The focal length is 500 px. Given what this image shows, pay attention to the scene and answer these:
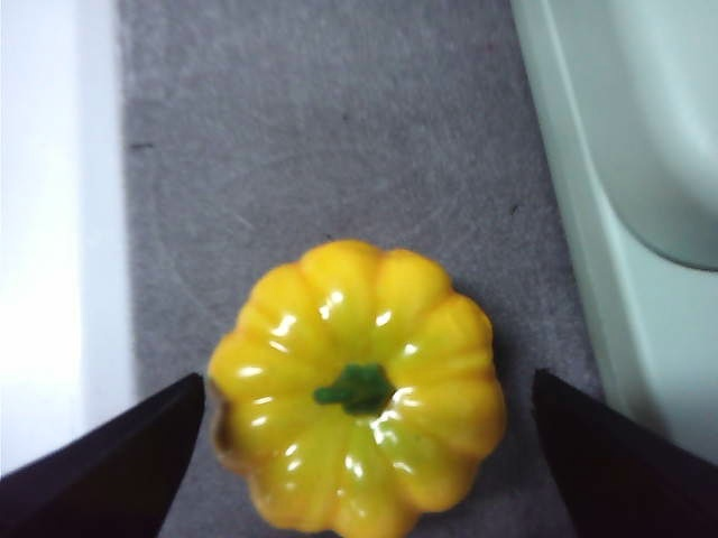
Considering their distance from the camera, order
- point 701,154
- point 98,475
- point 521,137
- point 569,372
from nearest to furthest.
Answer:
point 98,475
point 701,154
point 569,372
point 521,137

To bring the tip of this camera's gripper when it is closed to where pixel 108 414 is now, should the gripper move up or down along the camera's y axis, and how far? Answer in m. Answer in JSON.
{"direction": "down", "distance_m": 0.021}

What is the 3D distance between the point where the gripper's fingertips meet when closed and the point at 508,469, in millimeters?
73

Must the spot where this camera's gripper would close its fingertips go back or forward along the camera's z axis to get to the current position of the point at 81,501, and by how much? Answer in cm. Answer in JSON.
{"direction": "back", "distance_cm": 4.5}

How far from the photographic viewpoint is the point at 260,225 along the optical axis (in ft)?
0.617

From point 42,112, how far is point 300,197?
111 millimetres

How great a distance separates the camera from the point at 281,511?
0.110 m

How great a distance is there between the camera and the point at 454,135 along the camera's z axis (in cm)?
19.5

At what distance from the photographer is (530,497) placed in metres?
0.165

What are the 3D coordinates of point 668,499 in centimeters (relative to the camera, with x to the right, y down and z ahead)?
(4.4, 3.4, 7.4)

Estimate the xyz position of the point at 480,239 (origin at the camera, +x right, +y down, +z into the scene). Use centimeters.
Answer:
(4.1, -1.0, 18.5)

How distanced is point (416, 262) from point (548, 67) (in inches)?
2.90

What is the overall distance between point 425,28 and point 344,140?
0.059m

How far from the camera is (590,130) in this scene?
130mm

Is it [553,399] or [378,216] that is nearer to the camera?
[553,399]

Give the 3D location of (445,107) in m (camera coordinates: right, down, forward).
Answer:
(0.030, -0.063, 0.198)

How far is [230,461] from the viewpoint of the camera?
11.4cm

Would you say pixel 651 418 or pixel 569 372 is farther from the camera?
pixel 569 372

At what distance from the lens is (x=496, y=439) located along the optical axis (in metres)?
0.120

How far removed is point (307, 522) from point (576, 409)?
0.201 feet

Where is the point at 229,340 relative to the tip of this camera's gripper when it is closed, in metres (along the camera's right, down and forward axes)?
(-0.035, -0.012, 0.002)

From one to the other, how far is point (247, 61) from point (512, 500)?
0.622ft

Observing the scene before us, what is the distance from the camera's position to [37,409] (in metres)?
0.174

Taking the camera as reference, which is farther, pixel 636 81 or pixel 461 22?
pixel 461 22

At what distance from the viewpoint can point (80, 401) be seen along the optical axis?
17.5 centimetres

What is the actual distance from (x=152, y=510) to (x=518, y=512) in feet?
0.380

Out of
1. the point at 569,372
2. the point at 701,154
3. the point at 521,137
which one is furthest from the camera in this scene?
the point at 521,137
